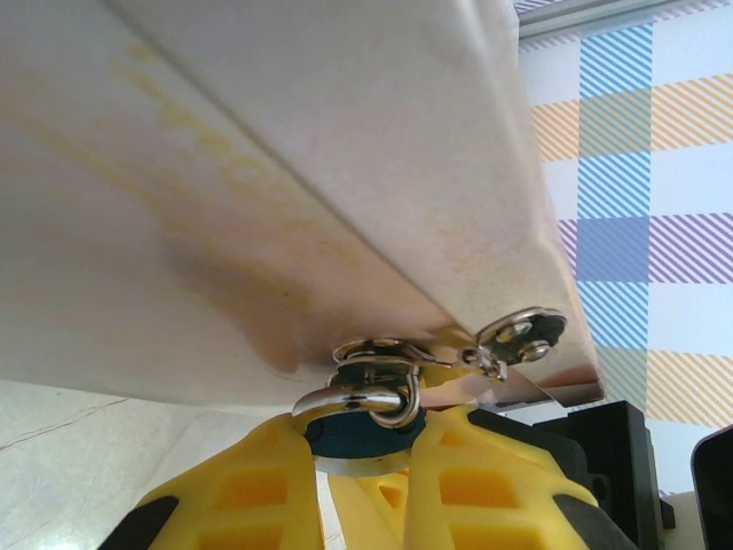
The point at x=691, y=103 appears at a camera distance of 57 centimeters.
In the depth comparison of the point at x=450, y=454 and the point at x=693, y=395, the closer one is the point at x=450, y=454.
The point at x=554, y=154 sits 66 centimeters from the camera.
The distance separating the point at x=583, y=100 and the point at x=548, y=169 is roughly 11 centimeters.
